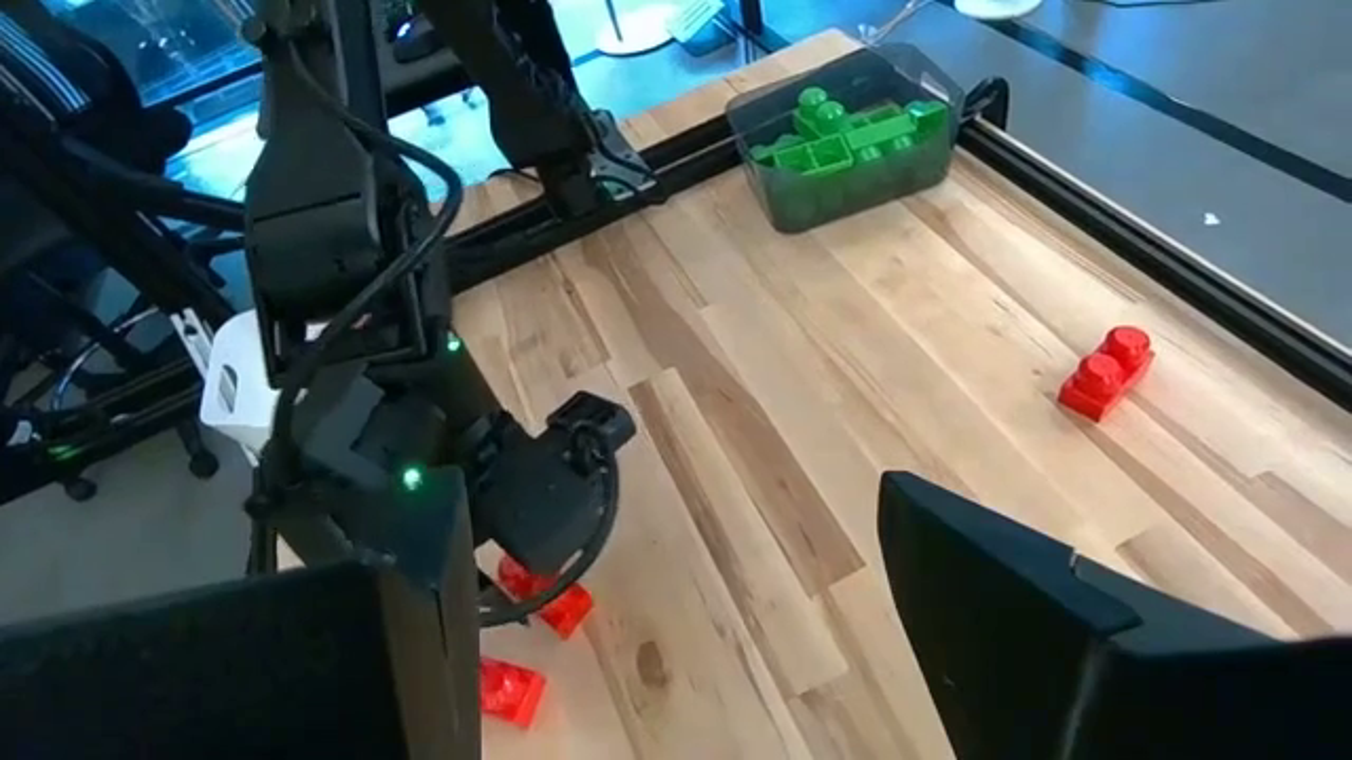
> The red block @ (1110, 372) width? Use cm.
3.8 centimeters
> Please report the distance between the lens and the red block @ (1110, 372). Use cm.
45.5 centimeters
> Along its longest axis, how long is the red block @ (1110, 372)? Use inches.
2.7 inches
